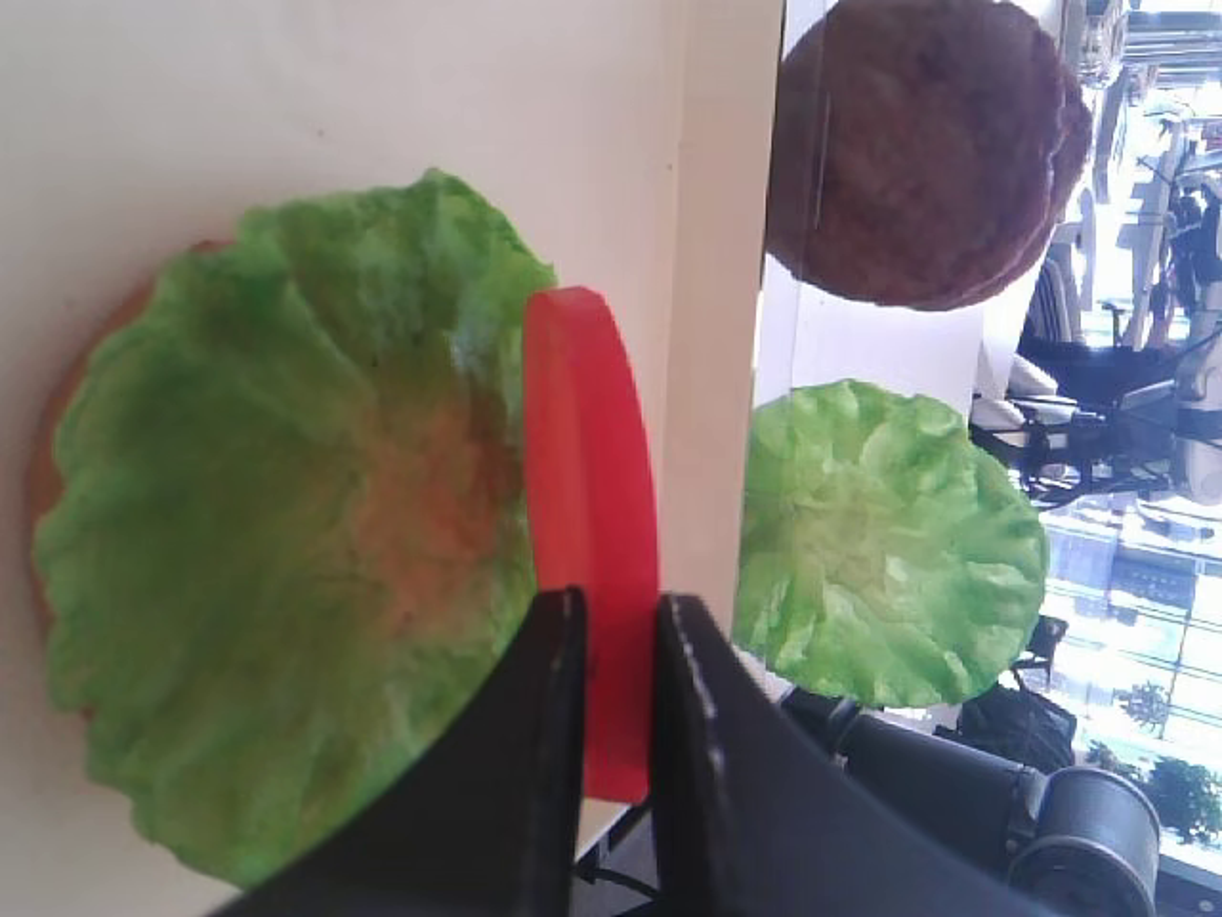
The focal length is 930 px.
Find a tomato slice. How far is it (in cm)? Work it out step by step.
Location: (592, 507)
Endpoints: (569, 288), (621, 801)
Apparent size = sqrt((621 - 569)^2 + (801 - 288)^2) = 516 px
Real size: about 6.7 cm
Depth = focal length * real size / apparent size = 930 * 6.7 / 516 = 12.1 cm
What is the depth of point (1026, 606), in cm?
30.0
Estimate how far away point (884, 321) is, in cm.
47.5
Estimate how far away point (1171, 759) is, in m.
3.709
